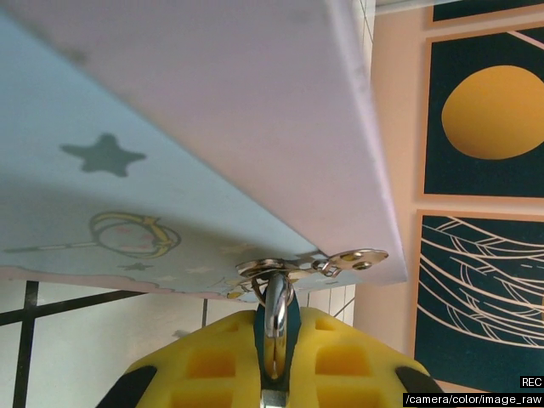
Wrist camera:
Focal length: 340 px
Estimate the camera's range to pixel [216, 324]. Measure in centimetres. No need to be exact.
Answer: 8
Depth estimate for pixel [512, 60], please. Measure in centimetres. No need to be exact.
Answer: 61
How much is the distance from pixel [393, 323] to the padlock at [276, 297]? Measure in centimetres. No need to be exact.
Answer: 67
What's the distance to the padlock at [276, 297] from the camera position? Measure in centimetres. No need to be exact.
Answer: 7
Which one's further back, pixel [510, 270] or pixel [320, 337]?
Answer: pixel [510, 270]
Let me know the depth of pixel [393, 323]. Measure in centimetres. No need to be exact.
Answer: 66
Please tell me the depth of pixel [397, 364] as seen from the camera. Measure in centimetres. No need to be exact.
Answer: 6
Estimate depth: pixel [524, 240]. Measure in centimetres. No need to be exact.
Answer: 59
